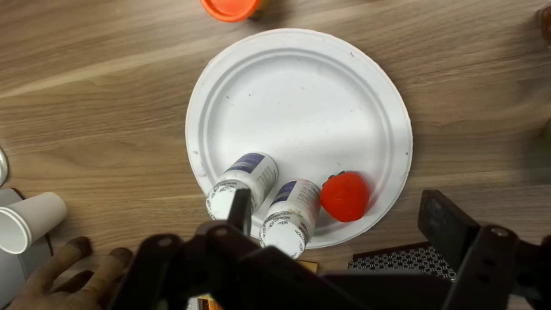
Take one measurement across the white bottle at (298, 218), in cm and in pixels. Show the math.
Real size ≈ 4.2 cm
Edges: (270, 207), (315, 225)
Size in pixels = √((315 - 270)² + (225 - 207)²) = 48 px
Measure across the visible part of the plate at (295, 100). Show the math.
Real size ≈ 21.6 cm
Edges: (187, 114), (411, 159)
Size in pixels = √((411 - 187)² + (159 - 114)²) = 228 px
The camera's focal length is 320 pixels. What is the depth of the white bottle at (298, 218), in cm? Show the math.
Distance = focal length · real size / size in pixels = 320 · 4.2 / 48 = 28.0 cm
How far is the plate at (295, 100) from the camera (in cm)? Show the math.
Distance = focal length · real size / size in pixels = 320 · 21.6 / 228 = 30.3 cm
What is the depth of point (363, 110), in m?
0.288
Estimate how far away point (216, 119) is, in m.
0.327
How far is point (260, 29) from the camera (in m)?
0.292
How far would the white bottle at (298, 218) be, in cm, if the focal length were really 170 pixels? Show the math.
Distance = focal length · real size / size in pixels = 170 · 4.2 / 48 = 14.9 cm
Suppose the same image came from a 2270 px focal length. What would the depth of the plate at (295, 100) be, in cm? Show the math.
Distance = focal length · real size / size in pixels = 2270 · 21.6 / 228 = 215.1 cm
